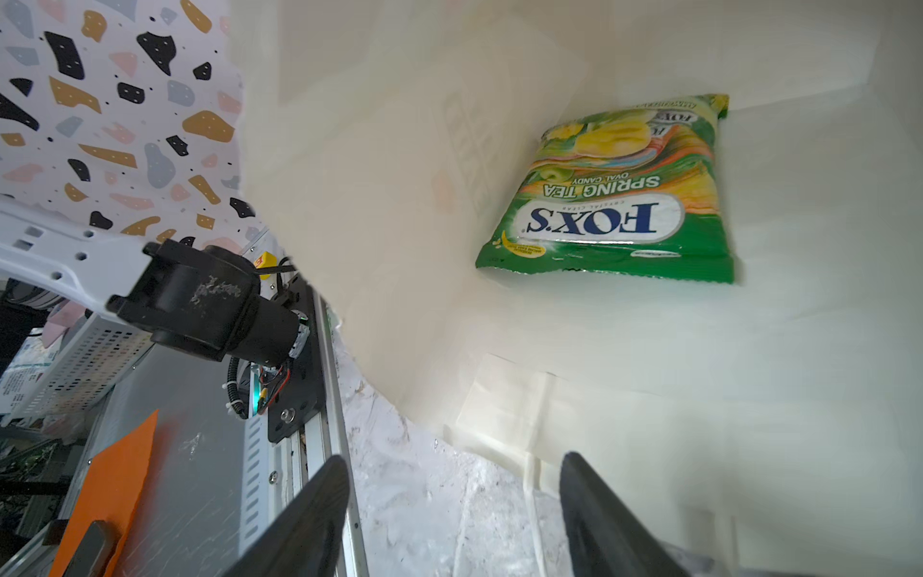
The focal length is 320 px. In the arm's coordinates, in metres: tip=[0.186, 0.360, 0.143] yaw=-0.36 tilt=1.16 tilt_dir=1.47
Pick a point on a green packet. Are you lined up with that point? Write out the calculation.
Green packet: at (613, 207)
Where the gripper would land if lowered vertically: (562, 499)
Offset right in the picture ≈ 0.073 m
Offset up in the picture ≈ 0.141 m
Picture right, in the arm's axes = (cos(yaw), sin(yaw)) = (cos(-0.36), sin(-0.36)) = (0.936, -0.352)
Picture up, in the arm's axes = (-sin(yaw), cos(yaw)) = (0.352, 0.936)
Move = offset right × picture right + offset up × picture up = 0.073 × (0.936, -0.352) + 0.141 × (0.352, 0.936) = (0.118, 0.106) m
Target = tip + move = (0.186, 0.360) + (0.118, 0.106) = (0.304, 0.466) m
Length of the move = √(0.118² + 0.106²) = 0.159 m
Lined up (within 0.02 m)? 0.159 ≥ 0.02, so no
